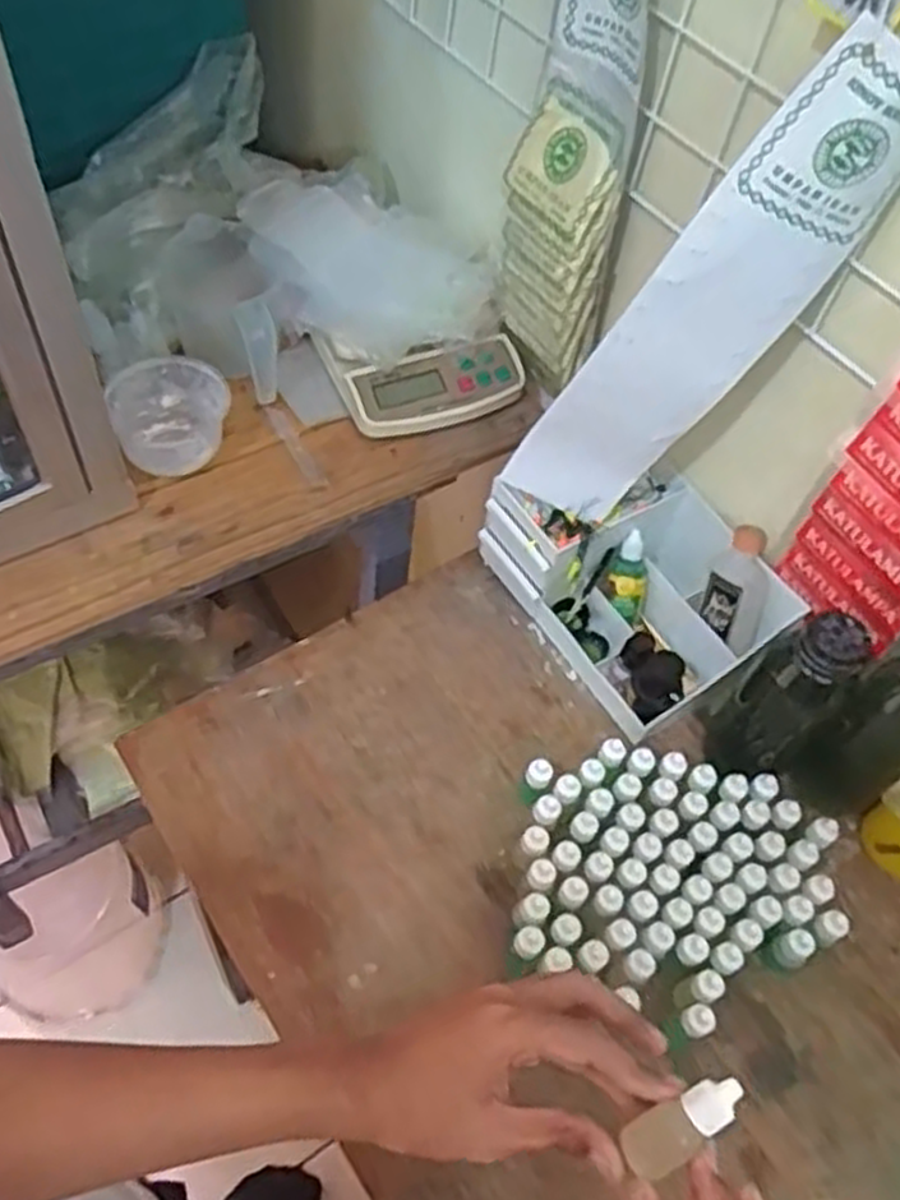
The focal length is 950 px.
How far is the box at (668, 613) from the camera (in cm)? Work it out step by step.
Endpoints: (496, 478), (698, 708)
Real span ≈ 25.5 cm
Span in the image = sqrt((698 - 496)^2 + (708 - 478)^2) = 306 px
Depth = focal length * real span / span in the image = 950 * 25.5 / 306 = 79.2 cm
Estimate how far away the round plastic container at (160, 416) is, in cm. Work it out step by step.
Endpoints: (105, 403), (231, 403)
Real span ≈ 10.5 cm
Span in the image = 231 - 105 = 126 px
Depth = focal length * real span / span in the image = 950 * 10.5 / 126 = 79.2 cm
